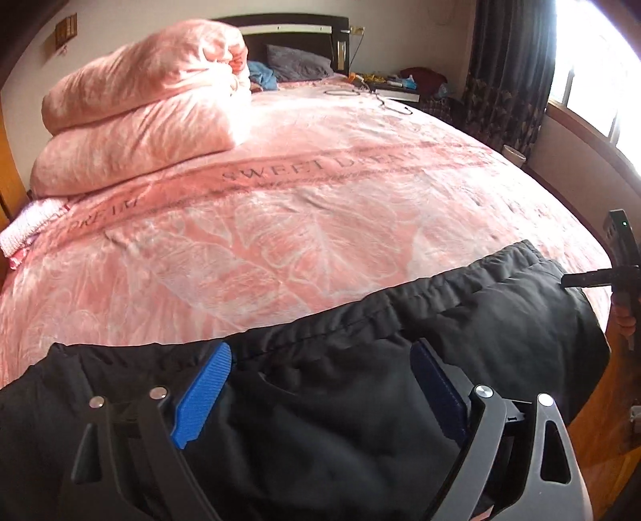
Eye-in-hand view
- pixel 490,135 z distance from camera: 167.7 cm
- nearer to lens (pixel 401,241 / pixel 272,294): pixel 272,294
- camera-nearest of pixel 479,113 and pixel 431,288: pixel 431,288
